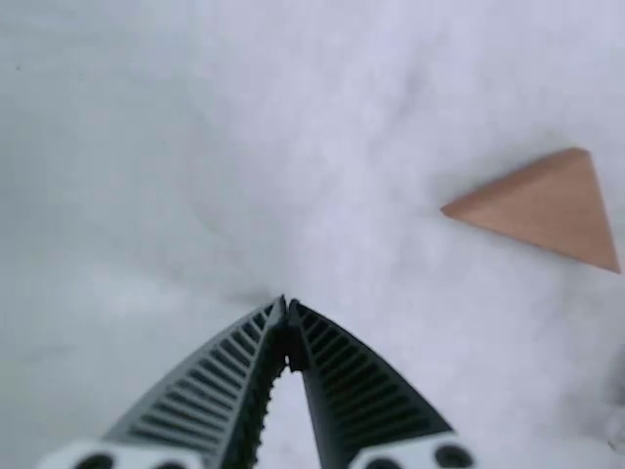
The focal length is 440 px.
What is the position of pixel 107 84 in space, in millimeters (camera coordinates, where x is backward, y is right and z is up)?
(-104, -48, 36)

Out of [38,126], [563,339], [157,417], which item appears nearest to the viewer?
[157,417]

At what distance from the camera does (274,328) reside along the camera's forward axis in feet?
0.36

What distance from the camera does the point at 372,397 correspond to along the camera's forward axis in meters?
0.09

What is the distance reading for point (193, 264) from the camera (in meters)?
0.12

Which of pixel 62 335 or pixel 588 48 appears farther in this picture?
pixel 62 335

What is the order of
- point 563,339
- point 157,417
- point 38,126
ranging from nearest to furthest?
1. point 157,417
2. point 38,126
3. point 563,339

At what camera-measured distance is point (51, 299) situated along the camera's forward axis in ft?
0.42

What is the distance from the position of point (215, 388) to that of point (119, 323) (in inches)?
2.13

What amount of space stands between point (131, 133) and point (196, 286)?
0.145ft

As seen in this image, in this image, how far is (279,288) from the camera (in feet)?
0.41

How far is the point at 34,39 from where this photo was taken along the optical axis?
0.330ft

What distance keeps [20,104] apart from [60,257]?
0.134 feet

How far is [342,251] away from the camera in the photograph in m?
0.12

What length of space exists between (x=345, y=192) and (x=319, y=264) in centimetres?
2.1

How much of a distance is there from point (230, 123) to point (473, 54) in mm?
58

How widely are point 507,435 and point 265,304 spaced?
92 mm

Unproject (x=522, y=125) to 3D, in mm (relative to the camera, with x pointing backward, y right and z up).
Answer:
(-106, 50, 26)

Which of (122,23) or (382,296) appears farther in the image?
(382,296)

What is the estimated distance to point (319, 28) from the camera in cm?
9.8

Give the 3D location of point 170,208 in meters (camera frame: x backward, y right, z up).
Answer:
(-0.116, -0.037, 0.007)

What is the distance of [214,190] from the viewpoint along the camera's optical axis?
4.47 inches
